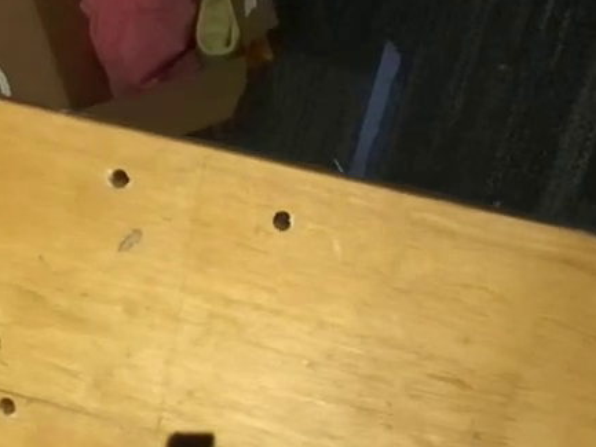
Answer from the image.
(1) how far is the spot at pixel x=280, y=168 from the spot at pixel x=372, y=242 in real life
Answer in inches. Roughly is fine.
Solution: 2 inches
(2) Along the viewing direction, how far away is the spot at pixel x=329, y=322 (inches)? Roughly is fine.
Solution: 19 inches
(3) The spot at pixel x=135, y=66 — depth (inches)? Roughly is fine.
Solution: 54 inches
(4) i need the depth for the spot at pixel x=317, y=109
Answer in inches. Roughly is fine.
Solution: 57 inches
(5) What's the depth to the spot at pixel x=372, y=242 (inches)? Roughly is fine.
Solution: 19 inches
